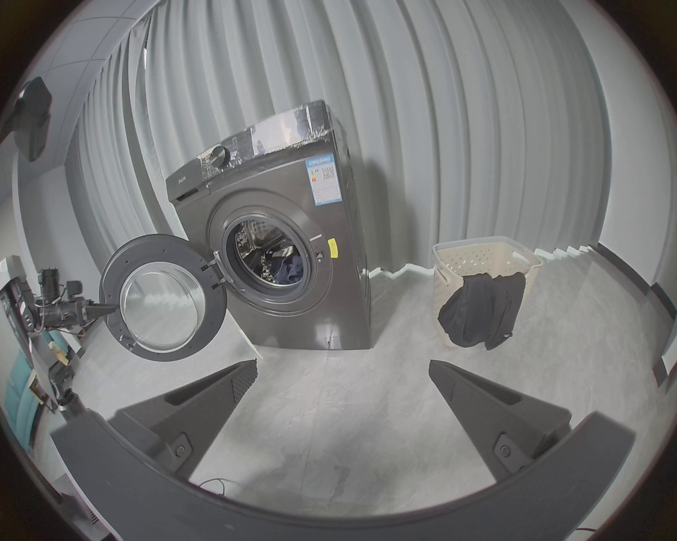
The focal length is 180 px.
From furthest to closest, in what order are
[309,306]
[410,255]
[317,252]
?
1. [410,255]
2. [309,306]
3. [317,252]

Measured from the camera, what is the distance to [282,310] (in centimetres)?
66.2

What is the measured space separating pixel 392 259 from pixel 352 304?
0.60m

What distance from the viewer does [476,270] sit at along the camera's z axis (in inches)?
27.55

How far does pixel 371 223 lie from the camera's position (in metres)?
1.02

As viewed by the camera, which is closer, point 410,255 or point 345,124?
point 345,124

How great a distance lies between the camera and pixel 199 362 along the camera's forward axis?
782mm

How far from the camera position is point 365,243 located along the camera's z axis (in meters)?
1.06

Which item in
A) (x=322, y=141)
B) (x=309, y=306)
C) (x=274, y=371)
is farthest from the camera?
(x=274, y=371)

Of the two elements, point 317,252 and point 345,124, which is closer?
point 317,252

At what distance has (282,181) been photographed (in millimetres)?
411

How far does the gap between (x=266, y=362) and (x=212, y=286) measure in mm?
433

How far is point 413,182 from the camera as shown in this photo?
2.956ft

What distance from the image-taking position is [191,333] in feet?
1.75

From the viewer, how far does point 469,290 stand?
1.467ft

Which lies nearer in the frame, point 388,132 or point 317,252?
point 317,252

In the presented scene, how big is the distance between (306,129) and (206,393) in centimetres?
45.5

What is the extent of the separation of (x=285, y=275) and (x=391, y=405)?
638 mm

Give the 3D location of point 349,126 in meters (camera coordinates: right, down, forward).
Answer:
(0.051, -0.722, 0.773)

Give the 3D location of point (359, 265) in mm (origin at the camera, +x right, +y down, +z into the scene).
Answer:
(59, -12, 539)

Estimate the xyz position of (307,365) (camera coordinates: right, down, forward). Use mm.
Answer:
(-135, 409, 723)

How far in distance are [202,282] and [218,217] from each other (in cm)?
22.9

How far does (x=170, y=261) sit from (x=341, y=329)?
2.090ft
